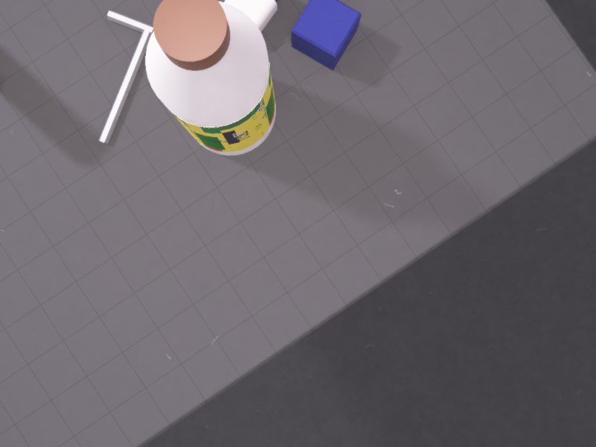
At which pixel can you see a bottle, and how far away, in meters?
(212,74), 0.280 meters

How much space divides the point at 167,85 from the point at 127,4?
0.16 metres

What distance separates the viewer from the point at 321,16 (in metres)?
0.39

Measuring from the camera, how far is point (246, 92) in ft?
0.98

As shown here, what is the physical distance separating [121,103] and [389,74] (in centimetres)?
17.4

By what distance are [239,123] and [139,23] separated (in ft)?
0.44

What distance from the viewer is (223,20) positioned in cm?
26.0

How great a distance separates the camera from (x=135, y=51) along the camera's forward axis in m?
0.41

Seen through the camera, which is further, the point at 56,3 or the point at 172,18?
the point at 56,3

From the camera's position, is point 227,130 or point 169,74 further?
point 227,130

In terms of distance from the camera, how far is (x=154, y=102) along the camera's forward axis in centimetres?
41.5

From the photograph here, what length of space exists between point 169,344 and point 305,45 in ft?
0.68

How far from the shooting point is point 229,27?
0.922ft

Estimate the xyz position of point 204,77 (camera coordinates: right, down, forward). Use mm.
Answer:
(-41, -64, 280)

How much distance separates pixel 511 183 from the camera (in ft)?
1.35

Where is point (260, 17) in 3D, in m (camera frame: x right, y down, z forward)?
(-0.023, -0.128, 0.399)

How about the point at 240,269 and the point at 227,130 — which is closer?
the point at 227,130

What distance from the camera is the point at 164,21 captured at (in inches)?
10.23
